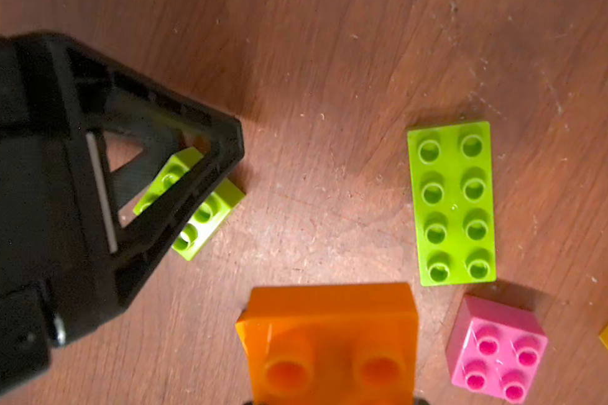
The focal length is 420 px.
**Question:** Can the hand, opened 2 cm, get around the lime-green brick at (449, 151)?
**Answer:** No.

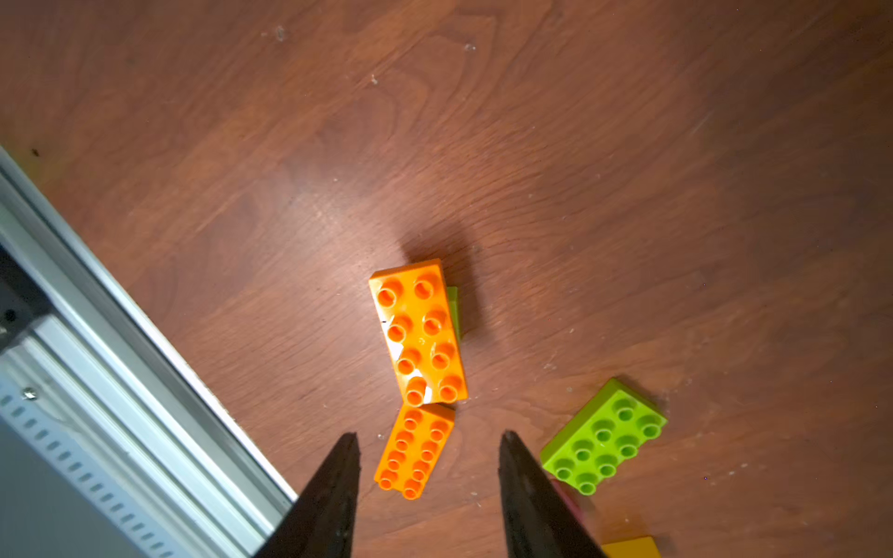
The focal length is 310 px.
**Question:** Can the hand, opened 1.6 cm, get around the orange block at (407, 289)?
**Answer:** No.

